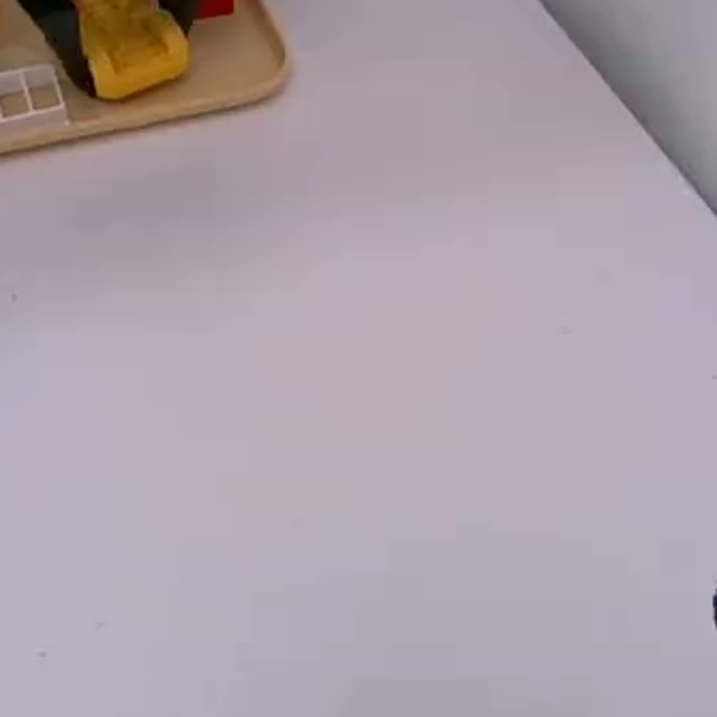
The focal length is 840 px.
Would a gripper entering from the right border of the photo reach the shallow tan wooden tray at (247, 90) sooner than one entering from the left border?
no

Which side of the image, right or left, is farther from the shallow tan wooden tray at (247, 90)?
right

